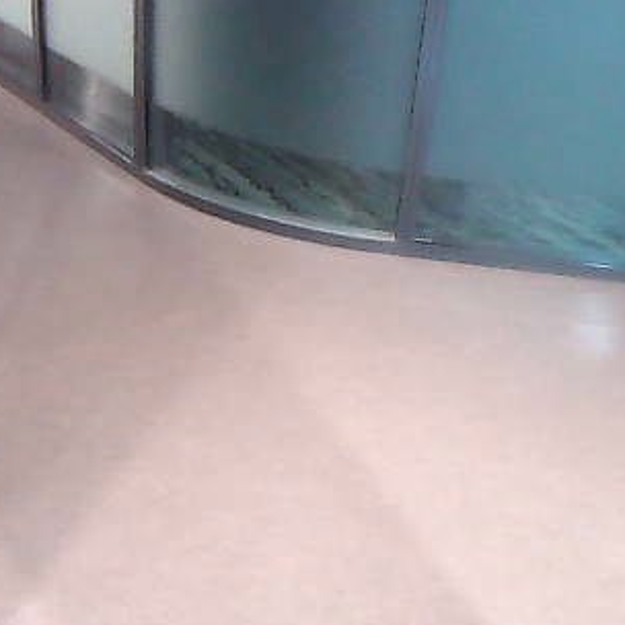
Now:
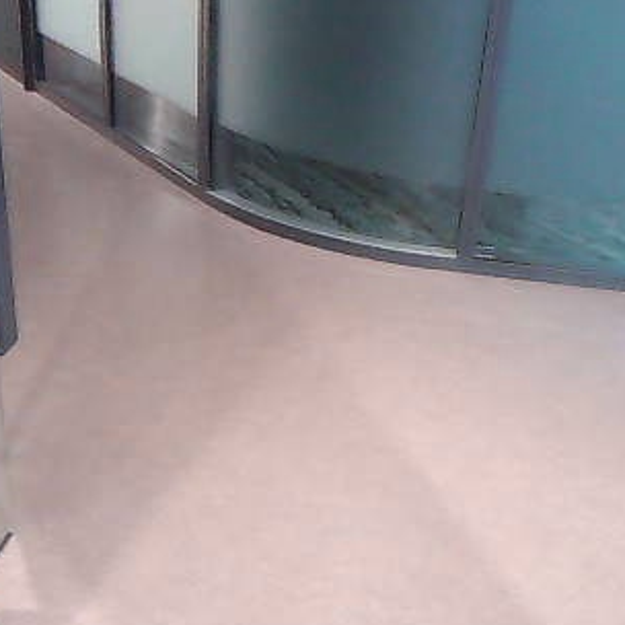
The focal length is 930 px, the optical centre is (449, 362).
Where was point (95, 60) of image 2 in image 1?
[27, 33]
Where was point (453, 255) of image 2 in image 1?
[392, 239]
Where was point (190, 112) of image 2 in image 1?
[125, 91]
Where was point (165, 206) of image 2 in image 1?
[101, 185]
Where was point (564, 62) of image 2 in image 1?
[501, 50]
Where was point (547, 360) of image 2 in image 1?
[483, 345]
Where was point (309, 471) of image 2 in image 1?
[249, 460]
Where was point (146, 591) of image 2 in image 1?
[90, 582]
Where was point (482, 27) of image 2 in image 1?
[420, 14]
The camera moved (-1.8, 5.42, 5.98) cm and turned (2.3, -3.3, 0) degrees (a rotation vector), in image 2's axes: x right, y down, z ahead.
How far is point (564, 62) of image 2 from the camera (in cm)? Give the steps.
Match in image 1: (501, 50)
Lens distortion: small
Without the rotation = (501, 50) rotated by (-2.3, 3.3, 0) degrees = (554, 90)
Shift in y = 90 - 62 = 28 px
Pixels from centre = 90 - 362 = -272 px
Depth = (focal length * move down - pixels from centre * move ahead) / shift = (930 * 5.42 - (-272) * 5.98) / 28 = (5040.6 - (-1626.56)) / 28 = 6667.16 / 28 = 238.1 cm
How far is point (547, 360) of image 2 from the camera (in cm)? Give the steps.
Match in image 1: (483, 345)
Lens distortion: small
Without the rotation = (483, 345) rotated by (-2.3, 3.3, 0) degrees = (537, 382)
Shift in y = 382 - 360 = 22 px
Pixels from centre = 382 - 362 = 20 px
Depth = (focal length * move down - pixels from centre * move ahead) / shift = (930 * 5.42 - 20 * 5.98) / 22 = (5040.6 - 119.6) / 22 = 4921 / 22 = 223.7 cm
